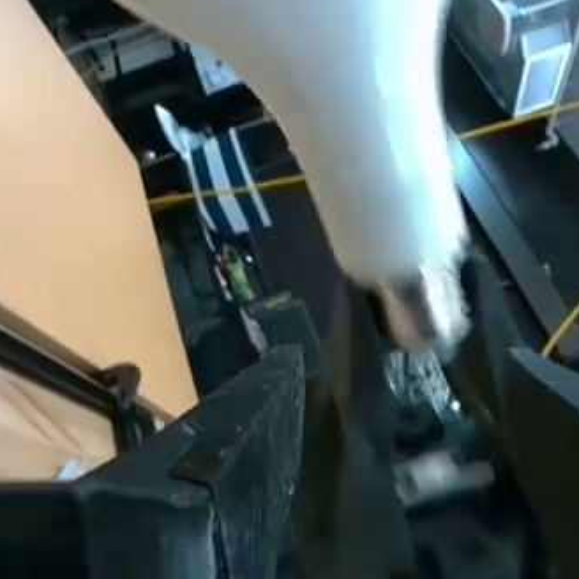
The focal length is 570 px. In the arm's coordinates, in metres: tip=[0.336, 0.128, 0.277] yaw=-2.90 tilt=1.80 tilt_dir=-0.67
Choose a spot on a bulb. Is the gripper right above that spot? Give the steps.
Bulb: at (316, 15)
Going straight down, the gripper lands: left of the picture
Offset right in the picture ≈ -0.064 m (as if seen from straight overhead; perspective puts the point's pixel right of the landing spot)
Offset up in the picture ≈ -0.023 m
Picture right, in the arm's axes = (cos(yaw), sin(yaw)) = (cos(-2.90), sin(-2.90)) = (-0.971, -0.239)
Picture up, in the arm's axes = (-sin(yaw), cos(yaw)) = (0.239, -0.971)
Move = offset right · picture right + offset up · picture up = -0.064 · (-0.971, -0.239) + (-0.023) · (0.239, -0.971) = (0.057, 0.038) m
Goal = tip + move = (0.336, 0.128) + (0.057, 0.038) = (0.393, 0.166) m
Length of the move = √(0.057² + 0.038²) = 0.069 m
Lined up (within 0.02 m)? 0.069 ≥ 0.02, so no
